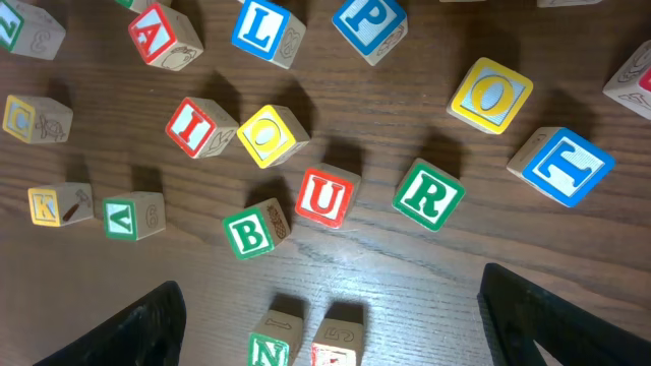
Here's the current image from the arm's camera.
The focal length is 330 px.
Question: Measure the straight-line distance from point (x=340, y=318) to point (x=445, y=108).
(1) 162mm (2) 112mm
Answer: (1) 162mm

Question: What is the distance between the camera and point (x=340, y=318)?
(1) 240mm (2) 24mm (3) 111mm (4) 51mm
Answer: (1) 240mm

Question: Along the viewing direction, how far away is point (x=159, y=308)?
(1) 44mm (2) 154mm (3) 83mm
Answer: (3) 83mm

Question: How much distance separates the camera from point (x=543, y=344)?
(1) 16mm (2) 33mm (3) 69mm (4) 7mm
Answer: (3) 69mm

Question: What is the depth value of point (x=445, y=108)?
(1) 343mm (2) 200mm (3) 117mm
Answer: (2) 200mm

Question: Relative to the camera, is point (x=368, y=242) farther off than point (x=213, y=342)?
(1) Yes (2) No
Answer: (2) No

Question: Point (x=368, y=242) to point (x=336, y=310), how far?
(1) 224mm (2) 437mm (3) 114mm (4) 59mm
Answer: (4) 59mm

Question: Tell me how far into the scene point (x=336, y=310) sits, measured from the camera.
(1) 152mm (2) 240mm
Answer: (2) 240mm

